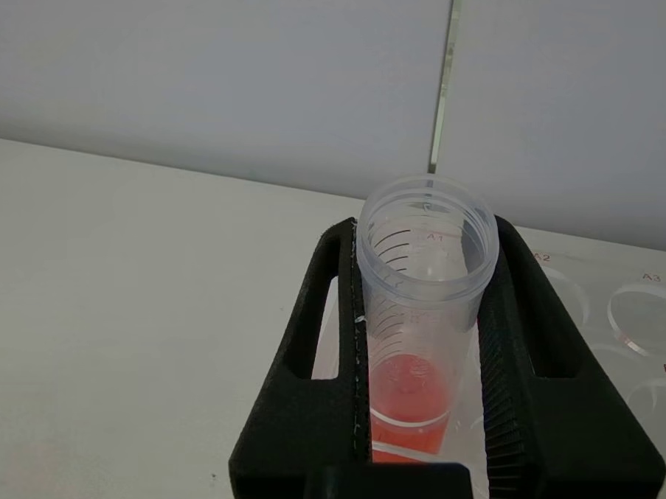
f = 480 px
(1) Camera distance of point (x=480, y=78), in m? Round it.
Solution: Approximately 0.24 m.
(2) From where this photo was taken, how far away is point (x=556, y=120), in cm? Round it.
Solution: Approximately 24 cm.
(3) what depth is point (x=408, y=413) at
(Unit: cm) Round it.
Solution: Approximately 13 cm.
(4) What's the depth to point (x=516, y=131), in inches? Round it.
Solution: Approximately 10 in.
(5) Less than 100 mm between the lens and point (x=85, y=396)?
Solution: No.
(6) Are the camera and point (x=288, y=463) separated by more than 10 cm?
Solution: No.
